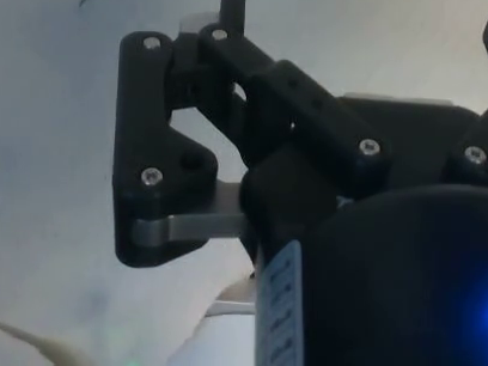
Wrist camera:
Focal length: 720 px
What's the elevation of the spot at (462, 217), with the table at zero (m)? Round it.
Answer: 0.22
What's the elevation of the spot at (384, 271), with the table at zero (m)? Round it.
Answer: 0.23
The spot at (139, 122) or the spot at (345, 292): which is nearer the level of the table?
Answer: spot at (139, 122)
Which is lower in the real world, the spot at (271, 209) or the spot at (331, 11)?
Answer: spot at (331, 11)
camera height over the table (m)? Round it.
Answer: 0.29
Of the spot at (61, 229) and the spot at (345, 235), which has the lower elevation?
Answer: spot at (61, 229)
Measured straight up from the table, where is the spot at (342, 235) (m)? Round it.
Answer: 0.22
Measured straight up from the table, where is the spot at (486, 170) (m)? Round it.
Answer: 0.20
